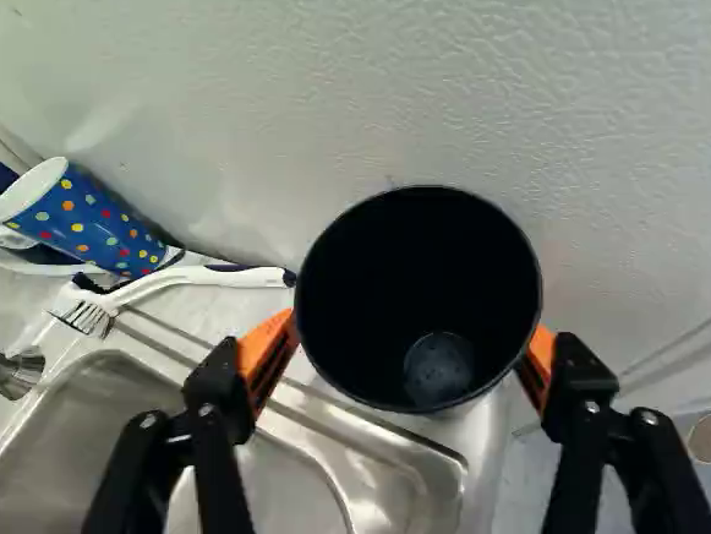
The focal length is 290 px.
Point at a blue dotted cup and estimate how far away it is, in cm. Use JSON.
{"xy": [59, 191], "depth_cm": 27.8}
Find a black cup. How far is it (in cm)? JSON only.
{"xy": [417, 300], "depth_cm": 18.4}
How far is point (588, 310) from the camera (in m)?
0.169
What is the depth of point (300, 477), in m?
0.228
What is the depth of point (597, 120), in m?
0.085
